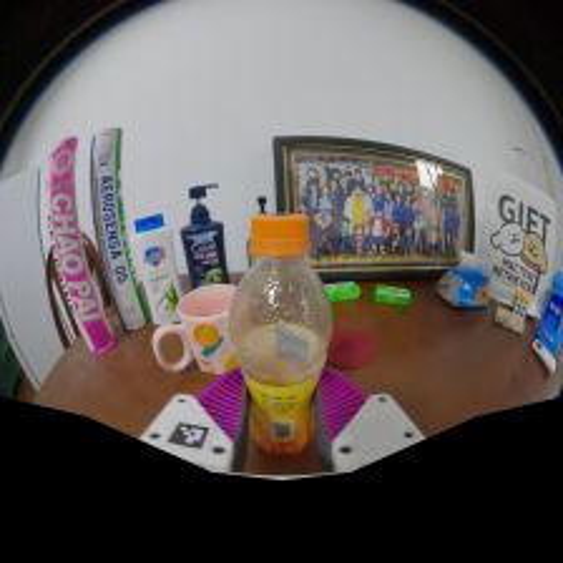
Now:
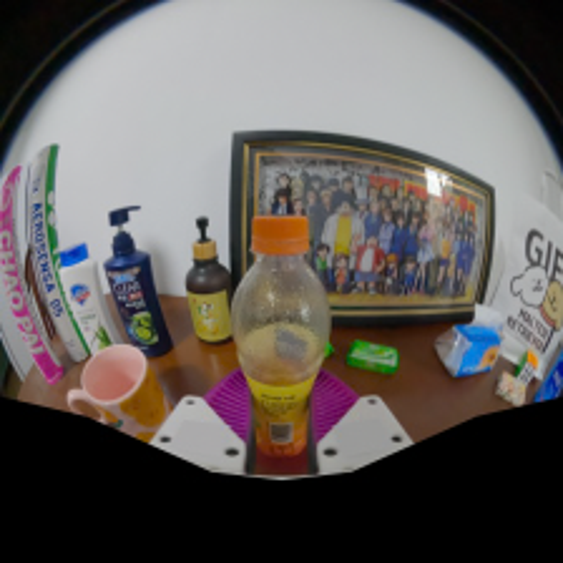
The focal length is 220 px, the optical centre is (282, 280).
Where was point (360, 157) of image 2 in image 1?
[365, 154]
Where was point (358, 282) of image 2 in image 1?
[372, 245]
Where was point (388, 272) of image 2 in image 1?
[393, 237]
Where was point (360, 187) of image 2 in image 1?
[367, 175]
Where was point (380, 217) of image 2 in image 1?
[383, 196]
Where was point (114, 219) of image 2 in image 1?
[193, 194]
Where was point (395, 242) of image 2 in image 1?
[396, 214]
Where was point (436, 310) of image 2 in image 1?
[433, 267]
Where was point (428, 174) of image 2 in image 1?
[417, 163]
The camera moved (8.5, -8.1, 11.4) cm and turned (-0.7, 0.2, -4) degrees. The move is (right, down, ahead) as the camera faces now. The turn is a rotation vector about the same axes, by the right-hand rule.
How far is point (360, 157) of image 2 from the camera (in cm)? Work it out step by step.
Same point in image 1: (365, 154)
Lens distortion: too large to triangulate
Depth by eye ≈ 32.9 cm
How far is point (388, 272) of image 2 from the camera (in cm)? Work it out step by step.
Same point in image 1: (393, 237)
Lens distortion: too large to triangulate
Depth by eye ≈ 38.3 cm
